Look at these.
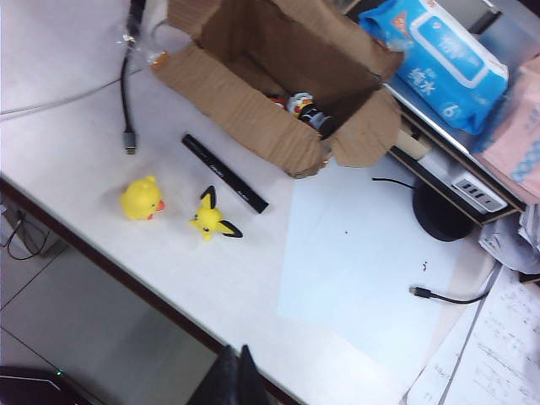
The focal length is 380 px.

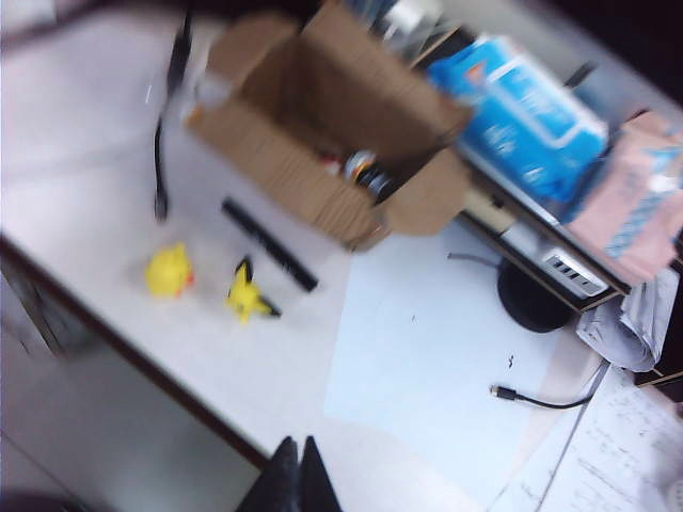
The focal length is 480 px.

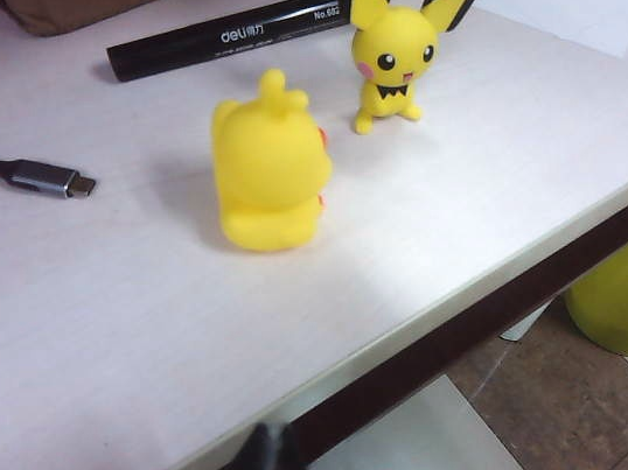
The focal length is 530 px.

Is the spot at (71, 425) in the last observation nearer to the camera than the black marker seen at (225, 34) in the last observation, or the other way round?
The spot at (71, 425) in the last observation.
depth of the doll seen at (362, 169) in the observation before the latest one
55.1 cm.
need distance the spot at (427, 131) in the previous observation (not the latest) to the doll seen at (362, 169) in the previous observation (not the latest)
9.1 cm.
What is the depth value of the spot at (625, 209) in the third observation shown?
23.6 cm.
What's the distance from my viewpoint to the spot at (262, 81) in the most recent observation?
15.4 cm.
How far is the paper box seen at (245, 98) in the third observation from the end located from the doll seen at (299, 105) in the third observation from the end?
11.7 cm.
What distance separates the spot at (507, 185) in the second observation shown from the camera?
55.2 cm.
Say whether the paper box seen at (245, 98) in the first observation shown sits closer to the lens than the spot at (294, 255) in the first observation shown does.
Yes.
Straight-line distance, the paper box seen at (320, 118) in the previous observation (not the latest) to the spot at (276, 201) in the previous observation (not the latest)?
16.9 cm.
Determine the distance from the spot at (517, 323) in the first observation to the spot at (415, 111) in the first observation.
35.7 cm.
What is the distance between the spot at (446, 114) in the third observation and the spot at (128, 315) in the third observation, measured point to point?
15.8 cm.
